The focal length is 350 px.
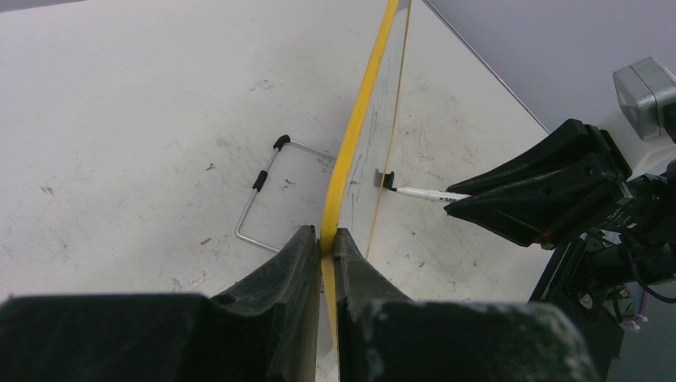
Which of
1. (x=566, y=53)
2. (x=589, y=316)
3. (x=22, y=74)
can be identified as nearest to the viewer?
(x=22, y=74)

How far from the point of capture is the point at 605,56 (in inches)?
27.32

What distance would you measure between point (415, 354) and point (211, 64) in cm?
52.8

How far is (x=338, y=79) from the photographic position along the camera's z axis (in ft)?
1.88

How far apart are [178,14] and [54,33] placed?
0.15 metres

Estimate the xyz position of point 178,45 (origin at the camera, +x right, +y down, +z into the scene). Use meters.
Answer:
(-0.219, -0.200, 0.480)

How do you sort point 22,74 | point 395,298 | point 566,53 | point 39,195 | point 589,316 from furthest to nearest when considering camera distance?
point 566,53 → point 589,316 → point 22,74 → point 39,195 → point 395,298

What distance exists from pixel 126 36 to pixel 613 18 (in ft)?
2.73

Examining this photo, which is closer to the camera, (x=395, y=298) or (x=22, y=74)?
(x=395, y=298)

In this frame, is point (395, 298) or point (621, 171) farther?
point (621, 171)

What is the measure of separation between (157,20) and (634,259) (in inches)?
30.62

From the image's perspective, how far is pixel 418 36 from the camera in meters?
0.73

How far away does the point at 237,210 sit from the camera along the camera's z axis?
1.335 ft

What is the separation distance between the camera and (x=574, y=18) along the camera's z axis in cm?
69.8

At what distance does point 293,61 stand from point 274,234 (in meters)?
0.29

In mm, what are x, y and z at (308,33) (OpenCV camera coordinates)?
(-50, -267, 596)

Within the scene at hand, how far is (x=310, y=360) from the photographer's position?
0.10m

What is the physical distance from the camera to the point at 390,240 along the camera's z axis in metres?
0.47

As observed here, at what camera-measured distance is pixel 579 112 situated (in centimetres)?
77.1

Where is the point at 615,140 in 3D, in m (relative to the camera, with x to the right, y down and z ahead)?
(0.212, -0.039, 0.266)

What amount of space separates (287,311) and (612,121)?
0.31 meters

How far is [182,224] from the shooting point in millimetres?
375

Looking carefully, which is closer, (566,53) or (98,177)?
(98,177)
